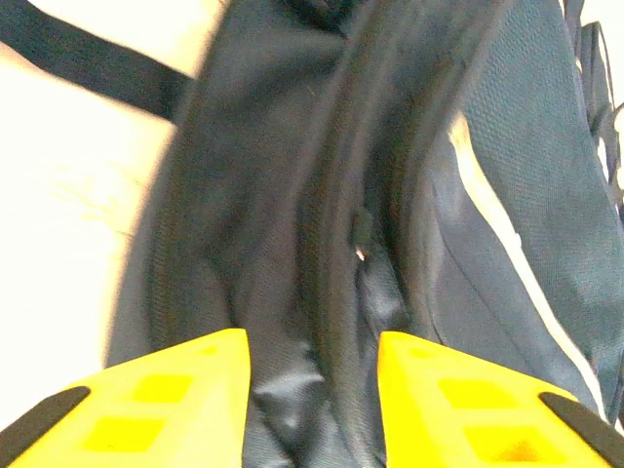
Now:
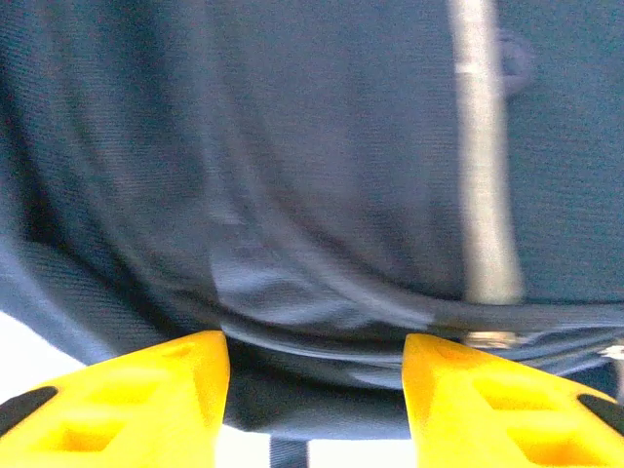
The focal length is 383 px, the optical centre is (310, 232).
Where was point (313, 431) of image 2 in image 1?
out of view
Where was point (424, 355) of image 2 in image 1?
on the gripper
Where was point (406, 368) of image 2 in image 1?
on the gripper
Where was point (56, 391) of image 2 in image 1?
on the gripper
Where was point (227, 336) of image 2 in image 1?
on the gripper
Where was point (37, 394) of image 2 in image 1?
on the gripper
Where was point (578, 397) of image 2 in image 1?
on the gripper
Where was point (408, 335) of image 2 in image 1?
on the gripper
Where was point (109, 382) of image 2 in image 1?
on the gripper
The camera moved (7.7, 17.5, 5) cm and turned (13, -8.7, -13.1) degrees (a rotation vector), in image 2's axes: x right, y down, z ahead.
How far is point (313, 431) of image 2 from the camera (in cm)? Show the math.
Same point in image 1: out of view, so can't triangulate
Depth by eye ≈ 10.6 cm
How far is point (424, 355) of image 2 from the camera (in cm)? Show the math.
Same point in image 1: it moves with the camera, so can't triangulate
Depth by eye ≈ 7.7 cm
